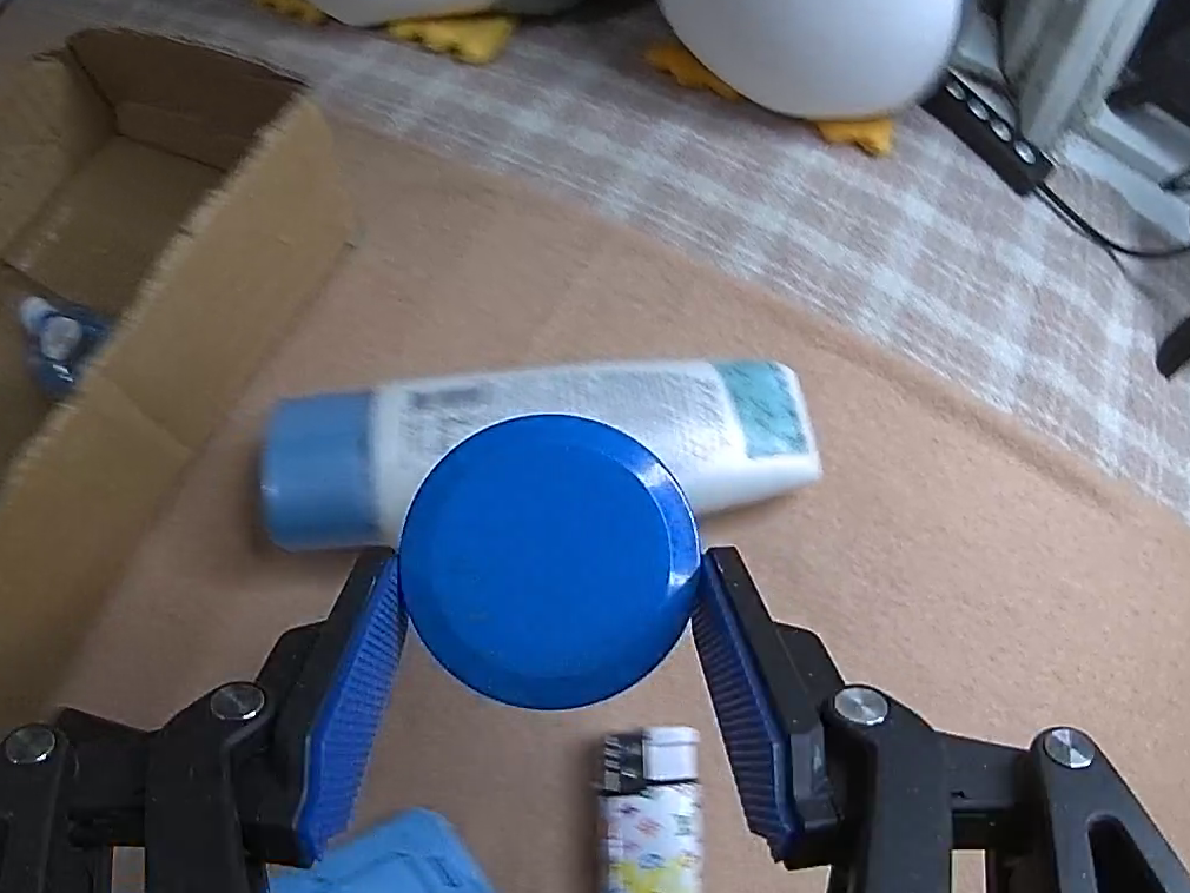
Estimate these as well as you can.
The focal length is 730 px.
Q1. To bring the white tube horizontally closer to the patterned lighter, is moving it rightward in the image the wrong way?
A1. no

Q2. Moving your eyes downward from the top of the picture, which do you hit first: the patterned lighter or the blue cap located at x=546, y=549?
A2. the blue cap

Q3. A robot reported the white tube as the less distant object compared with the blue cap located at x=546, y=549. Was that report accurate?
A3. no

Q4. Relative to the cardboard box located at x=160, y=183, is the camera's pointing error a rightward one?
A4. yes

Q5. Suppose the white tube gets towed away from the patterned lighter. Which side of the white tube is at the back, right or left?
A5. right

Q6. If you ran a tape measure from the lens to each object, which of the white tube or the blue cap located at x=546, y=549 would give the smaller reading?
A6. the blue cap

